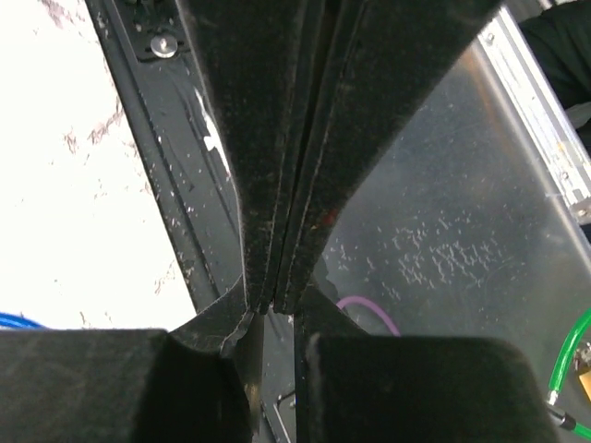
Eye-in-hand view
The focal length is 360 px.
Q1. The spot at 421,319 or the spot at 47,196, which one's closer?
A1. the spot at 47,196

Q2. Is it the spot at 562,315 or the spot at 70,190 that's farther from the camera?
A2. the spot at 562,315

Q3. Estimate depth: the spot at 503,317. Give it in meters. A rough figure will do.
A3. 0.46 meters

